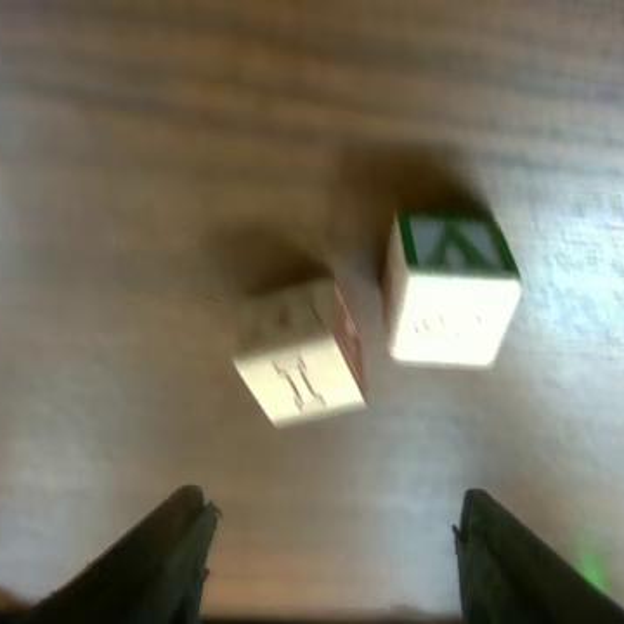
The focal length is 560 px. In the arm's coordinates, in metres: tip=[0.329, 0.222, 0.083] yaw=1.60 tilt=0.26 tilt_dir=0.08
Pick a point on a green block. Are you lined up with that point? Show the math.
Green block: pixel (451, 243)
Going straight down, the gripper lands at: (327, 230)
Offset right in the picture ≈ 0.033 m
Offset up in the picture ≈ 0.005 m, ignoring height (the point only appears below the landing spot because of the viewpoint)
Picture right, in the arm's axes = (cos(yaw), sin(yaw)) = (cos(1.60), sin(1.60)) = (-0.029, 1.000)
Picture up, in the arm's axes = (-sin(yaw), cos(yaw)) = (-1.000, -0.029)
Move = offset right × picture right + offset up × picture up = 0.033 × (-0.029, 1.000) + 0.005 × (-1.000, -0.029) = (-0.006, 0.033) m
Goal = tip + move = (0.329, 0.222) + (-0.006, 0.033) = (0.323, 0.255) m
Length of the move = √((-0.006)² + 0.033²) = 0.034 m
Lined up (within 0.02 m)? 0.034 ≥ 0.02, so no
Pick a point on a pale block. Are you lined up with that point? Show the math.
Pale block: pixel (297, 363)
Going straight down, the gripper lands at: (327, 230)
Offset right in the picture ≈ -0.009 m
Offset up in the picture ≈ -0.024 m
Picture right, in the arm's axes = (cos(yaw), sin(yaw)) = (cos(1.60), sin(1.60)) = (-0.029, 1.000)
Picture up, in the arm's axes = (-sin(yaw), cos(yaw)) = (-1.000, -0.029)
Move = offset right × picture right + offset up × picture up = -0.009 × (-0.029, 1.000) + (-0.024) × (-1.000, -0.029) = (0.024, -0.008) m
Goal = tip + move = (0.329, 0.222) + (0.024, -0.008) = (0.353, 0.214) m
Length of the move = √(0.024² + (-0.008)²) = 0.025 m
Lined up (within 0.02 m)? 0.025 ≥ 0.02, so no
